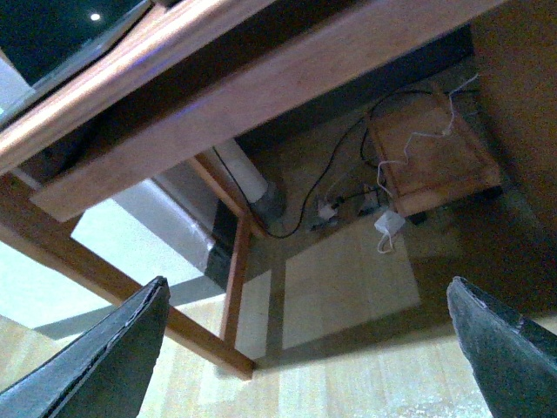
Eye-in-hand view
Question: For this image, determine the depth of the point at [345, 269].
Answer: 0.931 meters

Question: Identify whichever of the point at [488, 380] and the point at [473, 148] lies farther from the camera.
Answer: the point at [473, 148]

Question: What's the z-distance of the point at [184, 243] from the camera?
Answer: 0.992 meters

